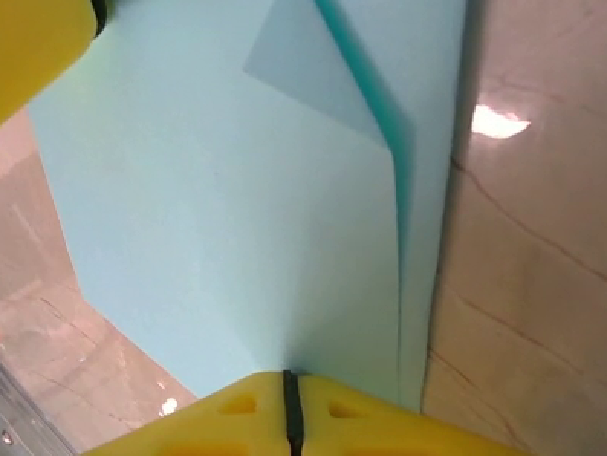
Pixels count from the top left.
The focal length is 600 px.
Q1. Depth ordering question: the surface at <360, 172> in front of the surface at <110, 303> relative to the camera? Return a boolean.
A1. True

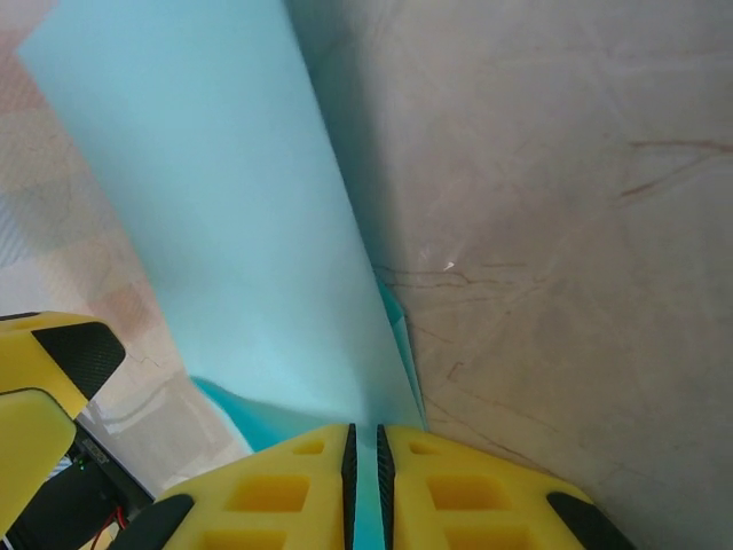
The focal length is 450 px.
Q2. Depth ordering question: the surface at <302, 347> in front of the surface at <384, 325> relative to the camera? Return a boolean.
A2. False

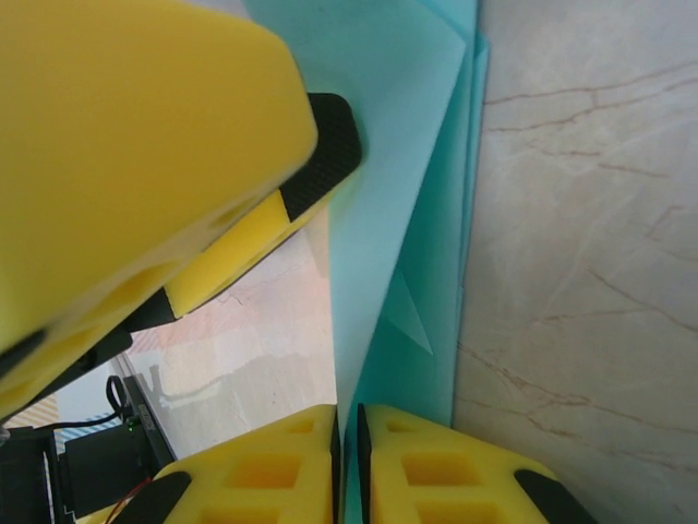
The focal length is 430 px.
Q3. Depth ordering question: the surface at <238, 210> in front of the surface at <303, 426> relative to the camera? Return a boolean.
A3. True

